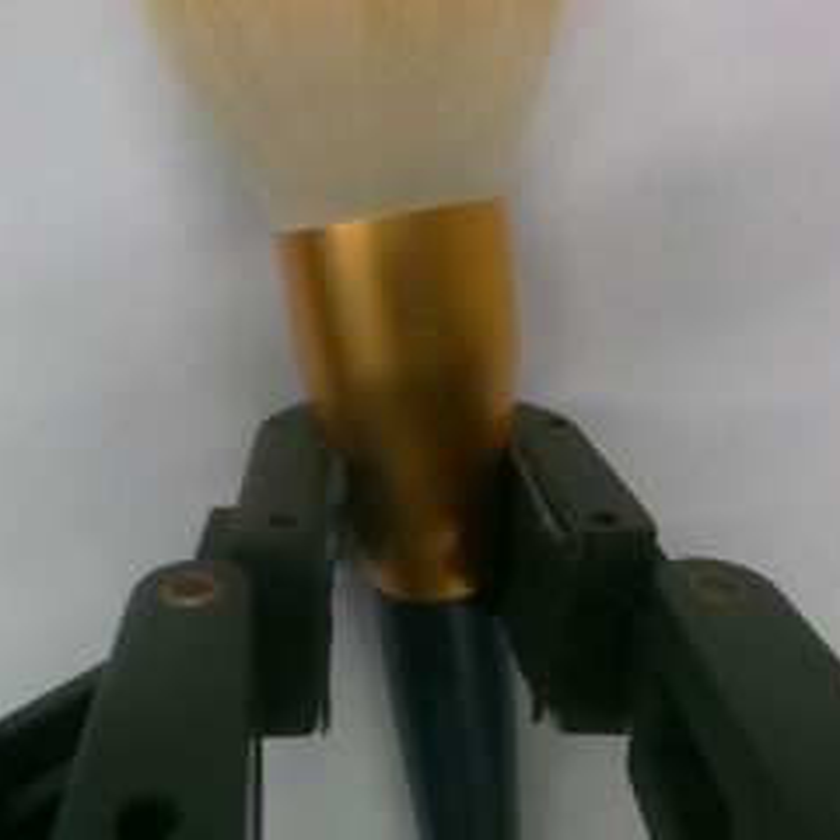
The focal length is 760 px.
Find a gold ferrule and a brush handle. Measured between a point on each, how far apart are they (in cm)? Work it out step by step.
Gold ferrule: at (397, 278), depth ≈ 7.2 cm
Brush handle: at (449, 680), depth ≈ 8.5 cm
Difference across the image ≈ 4.3 cm
Depth difference = 8.5 - 7.2 = 1.3 cm
Total distance = sqrt(difference across the image^2 + depth difference^2) = sqrt(4.3^2 + 1.3^2) = 4.5 cm
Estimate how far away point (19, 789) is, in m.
0.063
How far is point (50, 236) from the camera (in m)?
0.101
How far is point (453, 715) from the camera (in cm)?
8.6
